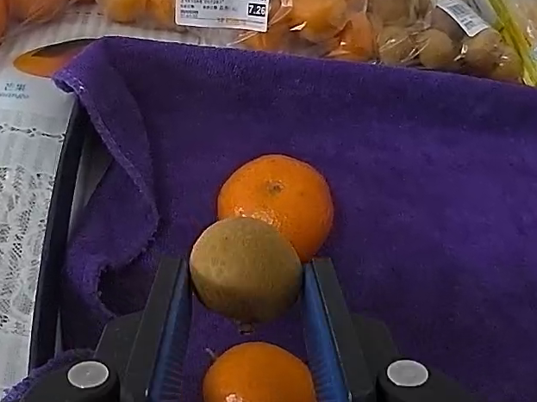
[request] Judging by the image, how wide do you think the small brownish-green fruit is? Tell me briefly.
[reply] Looks like 2.6 centimeters.
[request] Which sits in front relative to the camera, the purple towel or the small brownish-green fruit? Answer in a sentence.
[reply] The small brownish-green fruit is closest.
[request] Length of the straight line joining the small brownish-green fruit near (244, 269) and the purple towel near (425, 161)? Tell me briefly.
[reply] Estimated: 17.6 centimeters.
